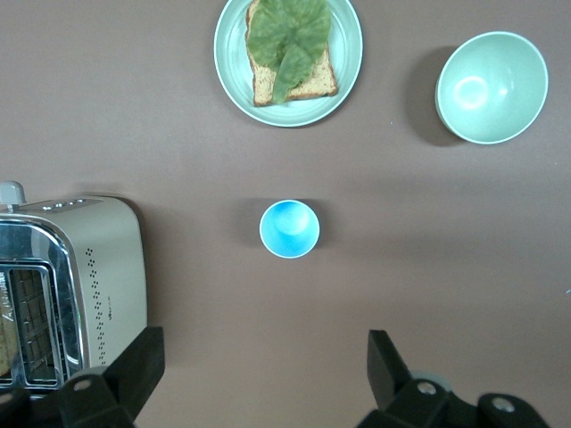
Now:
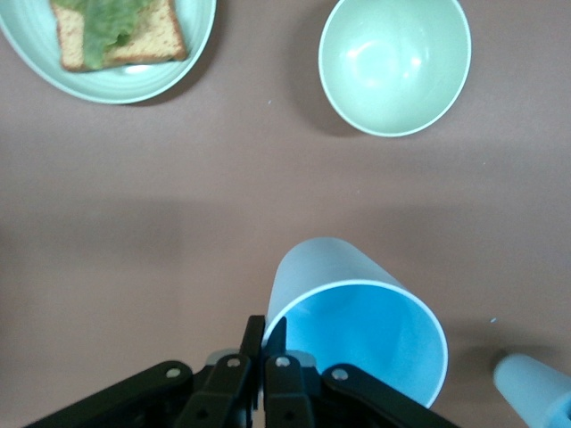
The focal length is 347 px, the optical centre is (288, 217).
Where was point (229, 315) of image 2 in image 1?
[354, 284]
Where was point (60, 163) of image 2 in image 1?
[238, 170]
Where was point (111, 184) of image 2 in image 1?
[273, 184]
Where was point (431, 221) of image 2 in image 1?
[513, 209]
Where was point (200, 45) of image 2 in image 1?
[349, 85]
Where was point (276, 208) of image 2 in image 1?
[393, 200]
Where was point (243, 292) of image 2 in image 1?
[365, 266]
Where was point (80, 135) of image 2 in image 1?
[255, 150]
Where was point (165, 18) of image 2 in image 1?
[325, 68]
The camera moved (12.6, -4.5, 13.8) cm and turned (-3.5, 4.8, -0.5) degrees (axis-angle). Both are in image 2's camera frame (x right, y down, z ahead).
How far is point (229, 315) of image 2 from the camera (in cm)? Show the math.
In image 1: (354, 284)
Lens distortion: small
Without the rotation = (354, 284) rotated by (3.5, -4.8, 0.5) degrees = (323, 262)
Disparity in x = 323 − 229 = 94 px
Pixels from centre = 323 − 288 = 35 px
Depth = (focal length × move right − pixels from centre × move ahead) ÷ disparity = (347 × 12.6 − 35 × 13.8) ÷ 94 = (4372.2 − 483) ÷ 94 = 3889.2 ÷ 94 = 41.4 cm
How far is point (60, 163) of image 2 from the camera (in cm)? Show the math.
In image 1: (238, 170)
Lens distortion: small
Without the rotation = (238, 170) rotated by (3.5, -4.8, 0.5) degrees = (208, 147)
Disparity in x = 208 − 60 = 148 px
Pixels from centre = 208 − 288 = -80 px
Depth = (focal length × move right − pixels from centre × move ahead) ÷ disparity = (347 × 12.6 − (-80) × 13.8) ÷ 148 = (4372.2 − (-1104)) ÷ 148 = 5476.2 ÷ 148 = 37.0 cm
